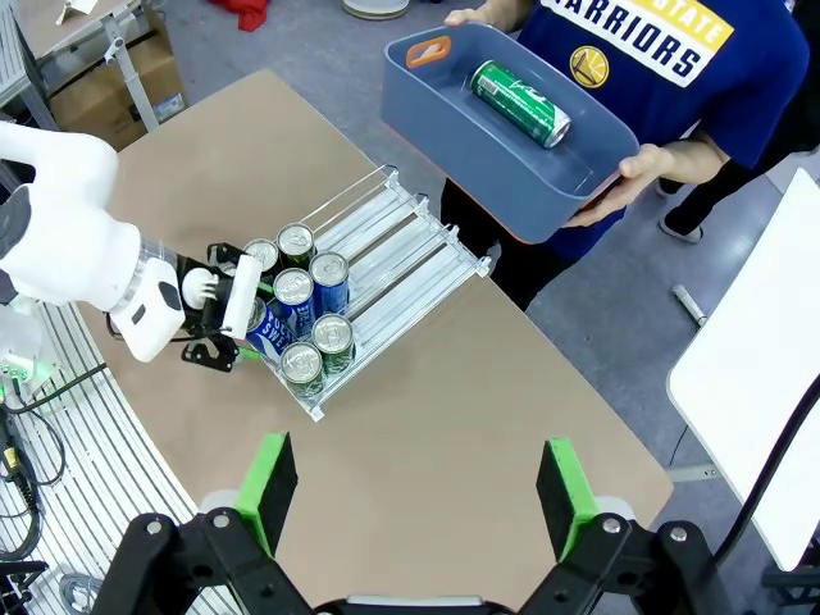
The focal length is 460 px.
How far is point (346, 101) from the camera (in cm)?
198.4
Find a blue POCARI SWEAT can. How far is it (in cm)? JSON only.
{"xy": [295, 306], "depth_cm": 57.2}
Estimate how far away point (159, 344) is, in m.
0.378
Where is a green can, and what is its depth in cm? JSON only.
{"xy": [493, 83], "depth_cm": 52.0}
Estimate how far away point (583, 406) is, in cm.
71.2
